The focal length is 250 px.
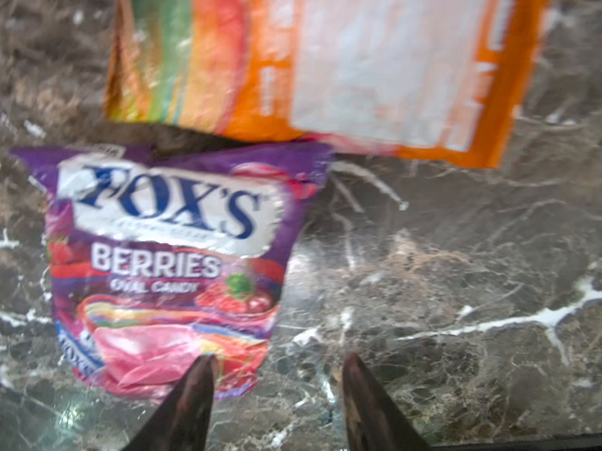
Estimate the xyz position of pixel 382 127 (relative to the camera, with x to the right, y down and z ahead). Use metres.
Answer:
(0.031, -0.035, 0.100)

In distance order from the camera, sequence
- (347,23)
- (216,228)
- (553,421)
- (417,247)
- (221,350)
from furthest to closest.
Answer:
1. (553,421)
2. (417,247)
3. (221,350)
4. (216,228)
5. (347,23)

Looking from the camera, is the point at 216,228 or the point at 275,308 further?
the point at 275,308

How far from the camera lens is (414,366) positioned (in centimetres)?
18.7

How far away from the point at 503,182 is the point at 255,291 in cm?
14.8

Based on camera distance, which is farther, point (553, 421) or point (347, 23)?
point (553, 421)

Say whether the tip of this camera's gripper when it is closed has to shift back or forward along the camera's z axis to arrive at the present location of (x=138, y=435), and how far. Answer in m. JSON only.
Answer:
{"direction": "back", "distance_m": 0.038}

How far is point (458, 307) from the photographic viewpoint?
176 mm

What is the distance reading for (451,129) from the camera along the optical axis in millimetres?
103

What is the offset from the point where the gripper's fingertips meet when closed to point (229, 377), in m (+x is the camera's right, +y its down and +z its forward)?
(-0.032, 0.030, 0.045)

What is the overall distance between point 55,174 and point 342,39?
0.122 m

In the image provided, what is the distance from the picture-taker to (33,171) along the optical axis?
96 mm

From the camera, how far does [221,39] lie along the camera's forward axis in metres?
0.085

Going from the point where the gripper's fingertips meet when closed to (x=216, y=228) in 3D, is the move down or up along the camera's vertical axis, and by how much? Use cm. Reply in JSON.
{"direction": "up", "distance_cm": 4.9}

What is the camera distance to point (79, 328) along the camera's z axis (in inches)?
4.49

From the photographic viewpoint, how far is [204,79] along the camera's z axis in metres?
0.092

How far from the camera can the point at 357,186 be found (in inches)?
5.69

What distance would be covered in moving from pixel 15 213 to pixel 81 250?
0.071 meters

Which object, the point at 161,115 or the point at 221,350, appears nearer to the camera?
the point at 161,115

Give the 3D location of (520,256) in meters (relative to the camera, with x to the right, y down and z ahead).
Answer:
(0.133, 0.018, 0.169)

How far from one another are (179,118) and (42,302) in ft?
0.485

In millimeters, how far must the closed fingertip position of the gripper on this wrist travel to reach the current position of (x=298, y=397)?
113

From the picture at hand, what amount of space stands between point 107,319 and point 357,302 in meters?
0.138

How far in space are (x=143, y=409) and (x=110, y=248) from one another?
142mm

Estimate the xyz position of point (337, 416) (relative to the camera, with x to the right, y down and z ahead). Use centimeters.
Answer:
(2.6, 13.5, 19.5)

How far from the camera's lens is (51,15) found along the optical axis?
0.345 feet

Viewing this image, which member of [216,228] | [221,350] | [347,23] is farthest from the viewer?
[221,350]
